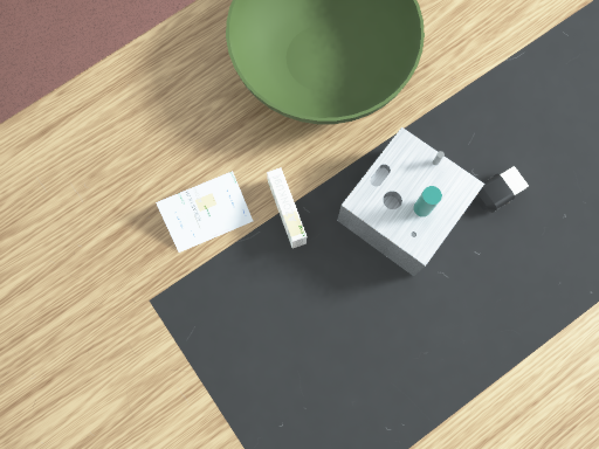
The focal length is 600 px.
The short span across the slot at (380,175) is 1.1 cm.
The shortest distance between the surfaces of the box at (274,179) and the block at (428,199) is 3.6 cm.
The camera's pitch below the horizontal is 76 deg.
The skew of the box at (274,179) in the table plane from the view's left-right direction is 70 deg.
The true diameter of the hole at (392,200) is 1.7 cm.
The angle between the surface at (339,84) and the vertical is 88 deg.
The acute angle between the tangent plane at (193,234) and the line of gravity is 61 deg.
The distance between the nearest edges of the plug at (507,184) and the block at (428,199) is 0.6 cm.
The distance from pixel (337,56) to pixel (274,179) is 15.7 cm.
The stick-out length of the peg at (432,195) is 3.9 cm.
